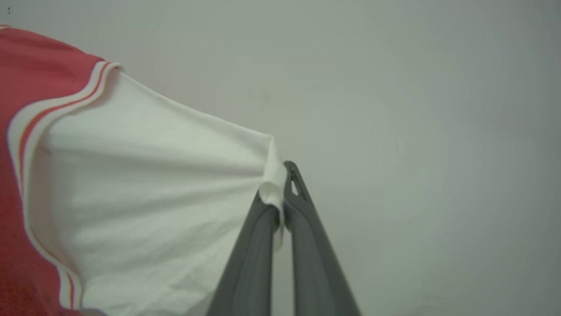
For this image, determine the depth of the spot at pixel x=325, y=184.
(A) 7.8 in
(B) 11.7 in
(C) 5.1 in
(B)
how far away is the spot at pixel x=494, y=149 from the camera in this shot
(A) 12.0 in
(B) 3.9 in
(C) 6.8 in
(A)
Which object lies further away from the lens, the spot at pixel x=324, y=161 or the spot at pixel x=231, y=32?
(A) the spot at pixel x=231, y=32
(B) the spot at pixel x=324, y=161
(B)
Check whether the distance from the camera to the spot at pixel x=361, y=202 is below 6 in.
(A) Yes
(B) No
(B)
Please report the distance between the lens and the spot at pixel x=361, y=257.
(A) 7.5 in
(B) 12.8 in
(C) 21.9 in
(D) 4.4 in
(B)
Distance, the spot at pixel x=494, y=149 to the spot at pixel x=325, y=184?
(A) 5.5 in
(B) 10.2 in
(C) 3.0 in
(B)
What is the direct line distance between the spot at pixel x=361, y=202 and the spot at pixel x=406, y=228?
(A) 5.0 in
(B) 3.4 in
(B)
